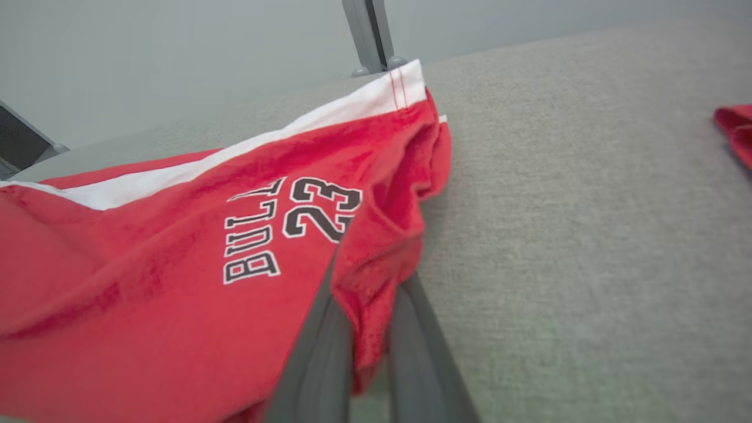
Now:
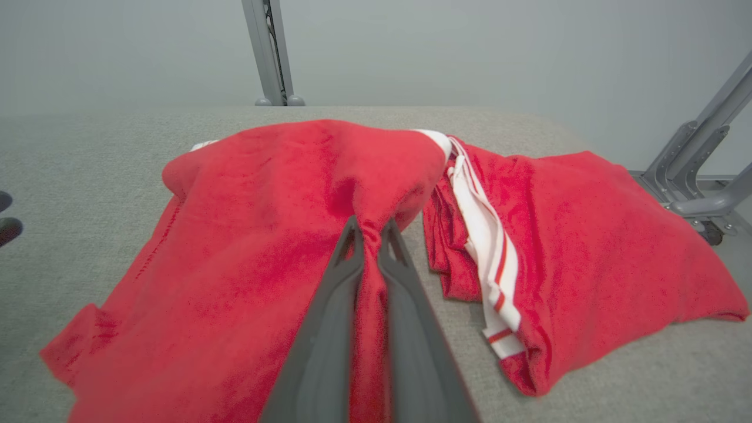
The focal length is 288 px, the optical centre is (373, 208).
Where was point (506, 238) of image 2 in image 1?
out of view
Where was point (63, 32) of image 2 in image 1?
[157, 37]
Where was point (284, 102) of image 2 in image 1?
[384, 66]
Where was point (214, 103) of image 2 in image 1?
[308, 84]
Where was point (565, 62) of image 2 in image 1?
out of view
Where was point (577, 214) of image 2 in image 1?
out of view
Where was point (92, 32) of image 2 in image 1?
[182, 31]
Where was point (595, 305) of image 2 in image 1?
out of view
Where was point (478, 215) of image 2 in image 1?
out of view
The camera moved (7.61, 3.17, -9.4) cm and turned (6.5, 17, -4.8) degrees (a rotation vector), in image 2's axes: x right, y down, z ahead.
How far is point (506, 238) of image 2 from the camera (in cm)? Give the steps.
Match in image 1: out of view, so can't triangulate
Depth ≈ 17.5 cm
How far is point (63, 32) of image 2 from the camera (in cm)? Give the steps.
Match in image 1: (157, 37)
Lens distortion: too large to triangulate
Depth ≈ 52.4 cm
